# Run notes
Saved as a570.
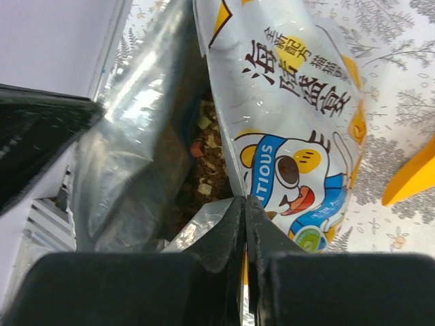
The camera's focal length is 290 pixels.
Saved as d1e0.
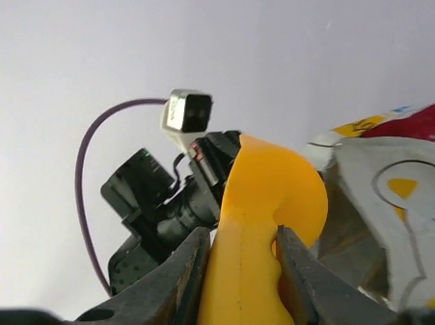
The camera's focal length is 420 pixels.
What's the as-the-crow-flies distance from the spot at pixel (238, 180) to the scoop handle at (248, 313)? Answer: 3 inches
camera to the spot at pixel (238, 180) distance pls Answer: 7 inches
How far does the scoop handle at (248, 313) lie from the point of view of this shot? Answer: 4 inches
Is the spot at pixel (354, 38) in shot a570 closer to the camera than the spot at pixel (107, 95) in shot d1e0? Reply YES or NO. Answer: YES
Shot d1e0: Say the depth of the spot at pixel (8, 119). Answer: 34 inches
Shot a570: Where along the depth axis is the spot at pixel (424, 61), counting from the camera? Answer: 13 inches
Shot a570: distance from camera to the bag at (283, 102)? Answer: 7 inches
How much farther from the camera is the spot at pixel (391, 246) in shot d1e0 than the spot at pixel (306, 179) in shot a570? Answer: 2 inches
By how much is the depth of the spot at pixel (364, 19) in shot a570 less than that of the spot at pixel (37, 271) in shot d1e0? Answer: 22 inches
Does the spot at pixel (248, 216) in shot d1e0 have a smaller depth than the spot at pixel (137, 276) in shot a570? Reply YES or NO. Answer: NO
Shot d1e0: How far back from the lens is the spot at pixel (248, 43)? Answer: 30 inches
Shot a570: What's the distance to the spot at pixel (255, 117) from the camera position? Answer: 6 inches
